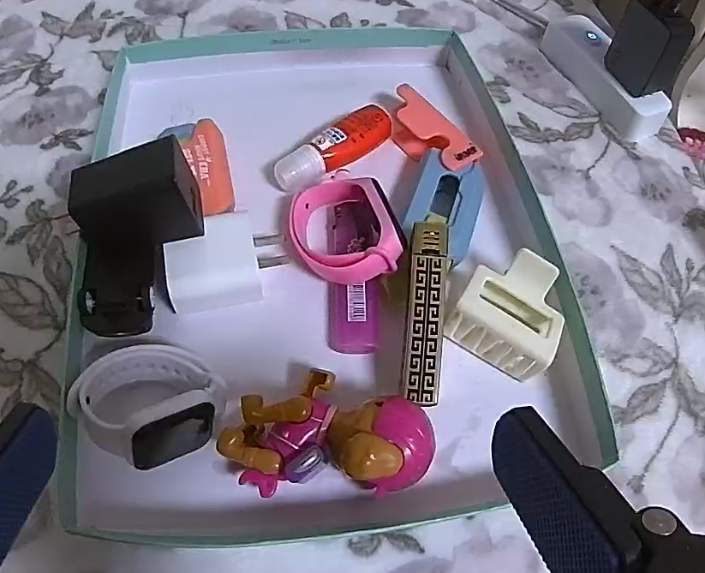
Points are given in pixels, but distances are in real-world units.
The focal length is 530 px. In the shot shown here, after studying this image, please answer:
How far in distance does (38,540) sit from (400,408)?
16.8 cm

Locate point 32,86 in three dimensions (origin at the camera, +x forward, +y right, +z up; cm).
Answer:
(31.8, -23.4, 14.9)

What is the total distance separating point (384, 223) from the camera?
23.6 centimetres

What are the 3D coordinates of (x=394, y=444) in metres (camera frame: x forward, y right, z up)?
(0.188, 0.016, -0.058)

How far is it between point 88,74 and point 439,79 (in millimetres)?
254

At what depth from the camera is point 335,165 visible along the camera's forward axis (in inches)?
11.10

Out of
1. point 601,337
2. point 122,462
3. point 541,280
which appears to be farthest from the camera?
point 601,337

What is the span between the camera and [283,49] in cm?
32.6

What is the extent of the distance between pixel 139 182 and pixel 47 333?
0.10 meters

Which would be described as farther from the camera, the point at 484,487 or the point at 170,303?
the point at 170,303

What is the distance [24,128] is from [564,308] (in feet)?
1.15

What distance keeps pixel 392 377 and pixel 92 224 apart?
0.15m

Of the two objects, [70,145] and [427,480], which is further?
[70,145]

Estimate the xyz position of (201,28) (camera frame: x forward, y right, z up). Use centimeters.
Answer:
(35.7, -11.1, 19.8)

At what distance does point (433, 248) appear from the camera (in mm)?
231

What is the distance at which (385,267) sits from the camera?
239mm

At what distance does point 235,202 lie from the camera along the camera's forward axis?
27.8cm

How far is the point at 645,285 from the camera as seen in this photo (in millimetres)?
283

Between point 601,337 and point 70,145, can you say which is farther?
point 70,145

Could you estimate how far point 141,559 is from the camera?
0.617 ft

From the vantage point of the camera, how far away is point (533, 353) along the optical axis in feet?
0.72

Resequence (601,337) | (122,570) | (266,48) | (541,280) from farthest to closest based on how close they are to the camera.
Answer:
(266,48) > (601,337) > (541,280) > (122,570)

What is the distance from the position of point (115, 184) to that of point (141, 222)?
0.02m
